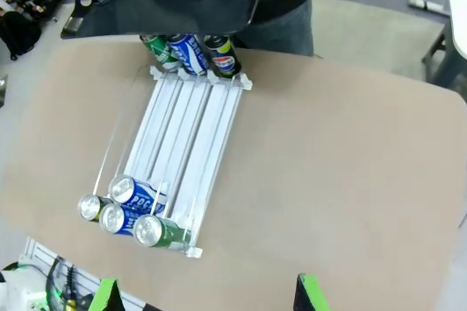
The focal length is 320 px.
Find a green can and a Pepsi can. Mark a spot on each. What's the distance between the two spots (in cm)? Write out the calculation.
Green can: at (154, 231), depth ≈ 49.6 cm
Pepsi can: at (128, 192), depth ≈ 52.5 cm
Offset in the image plane ≈ 7.9 cm
Depth offset = 52.5 - 49.6 = 2.9 cm
Total distance = sqrt(offset in the image plane^2 + depth offset^2) = sqrt(7.9^2 + 2.9^2) = 8.4 cm
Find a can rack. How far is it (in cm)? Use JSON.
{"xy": [186, 123], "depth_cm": 67.7}
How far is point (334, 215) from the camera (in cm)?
54.8
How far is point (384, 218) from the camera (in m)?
0.517
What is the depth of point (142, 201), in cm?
55.7
